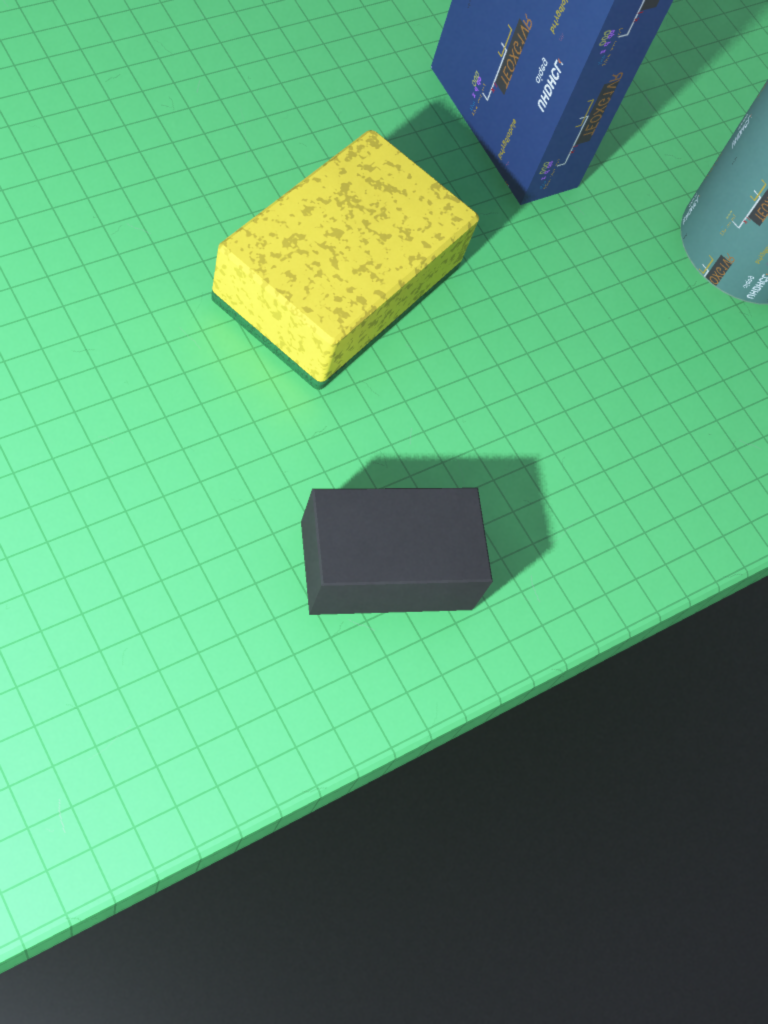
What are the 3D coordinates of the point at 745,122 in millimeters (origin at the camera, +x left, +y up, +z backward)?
(-166, 179, -588)

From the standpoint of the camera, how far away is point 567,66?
568 millimetres

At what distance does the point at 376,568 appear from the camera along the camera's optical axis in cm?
50.1

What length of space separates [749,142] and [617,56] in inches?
2.88

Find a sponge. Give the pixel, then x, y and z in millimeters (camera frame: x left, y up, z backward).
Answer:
(342, 257), at (18, 110, -555)

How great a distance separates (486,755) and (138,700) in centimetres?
76.5

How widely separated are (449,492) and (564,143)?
0.20 meters

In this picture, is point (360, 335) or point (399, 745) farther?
point (360, 335)

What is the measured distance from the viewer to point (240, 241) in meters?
0.55

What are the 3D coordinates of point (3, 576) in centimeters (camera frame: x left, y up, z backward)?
(14.9, -2.5, -50.3)

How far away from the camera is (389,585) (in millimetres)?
501

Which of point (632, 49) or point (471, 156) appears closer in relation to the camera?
point (632, 49)

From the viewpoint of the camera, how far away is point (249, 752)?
1.615 feet

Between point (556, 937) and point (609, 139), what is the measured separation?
75.3 cm

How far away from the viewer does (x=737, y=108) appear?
0.70m

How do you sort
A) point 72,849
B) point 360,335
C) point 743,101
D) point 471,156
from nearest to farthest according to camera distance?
1. point 72,849
2. point 360,335
3. point 471,156
4. point 743,101

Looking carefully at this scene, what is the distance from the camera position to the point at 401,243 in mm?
565

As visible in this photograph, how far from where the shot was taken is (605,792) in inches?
48.19
